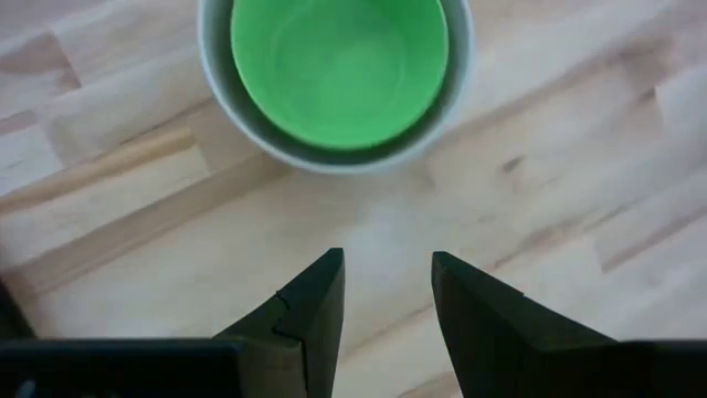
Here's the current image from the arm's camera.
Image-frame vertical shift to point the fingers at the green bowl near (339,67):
up
